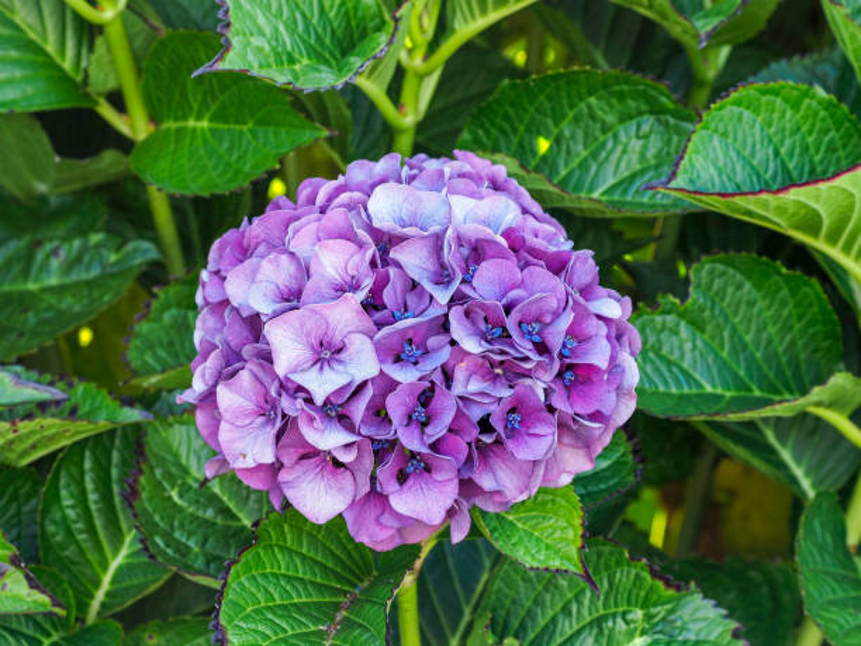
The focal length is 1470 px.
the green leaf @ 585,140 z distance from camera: 59.7 cm
